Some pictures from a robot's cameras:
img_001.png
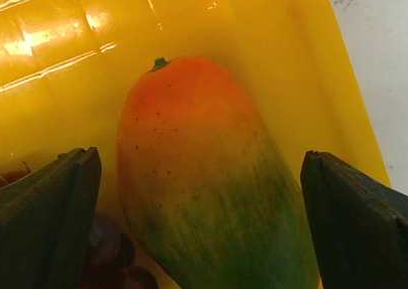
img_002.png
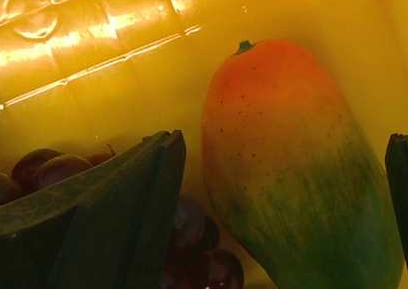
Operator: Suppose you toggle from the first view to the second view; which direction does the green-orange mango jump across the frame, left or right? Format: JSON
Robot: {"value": "right"}
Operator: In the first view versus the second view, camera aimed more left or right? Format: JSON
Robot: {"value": "right"}
